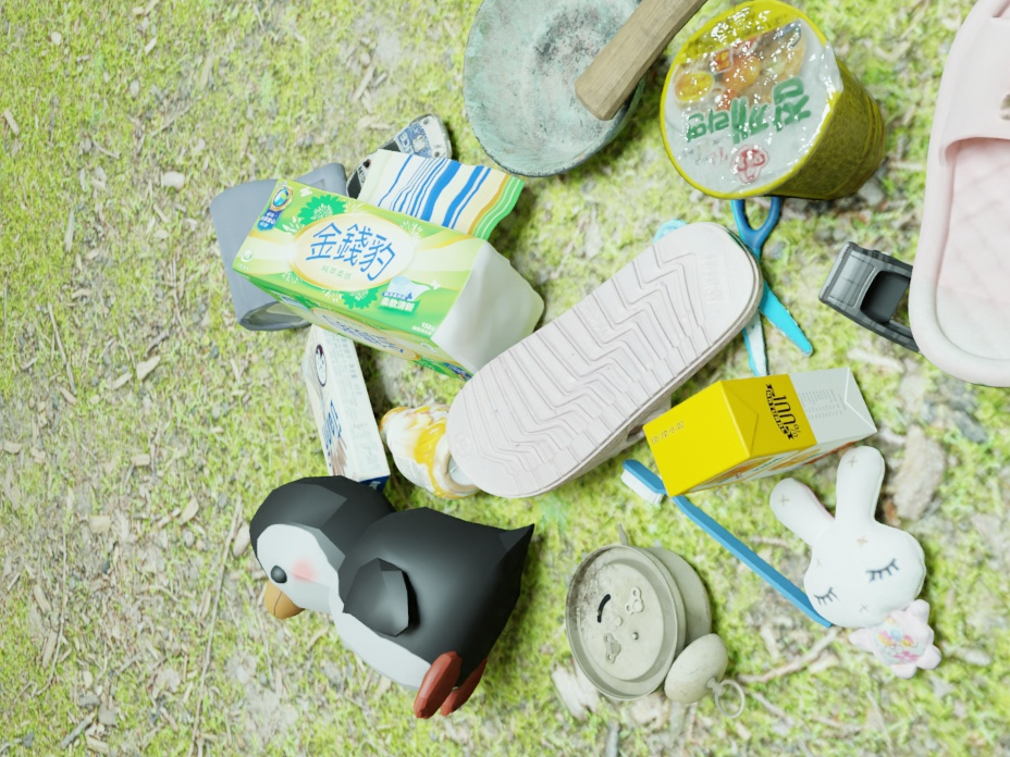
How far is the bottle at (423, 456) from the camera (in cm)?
73.2
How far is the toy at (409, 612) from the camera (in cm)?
68.8
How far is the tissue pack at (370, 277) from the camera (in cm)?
70.4
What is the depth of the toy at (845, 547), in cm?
54.8
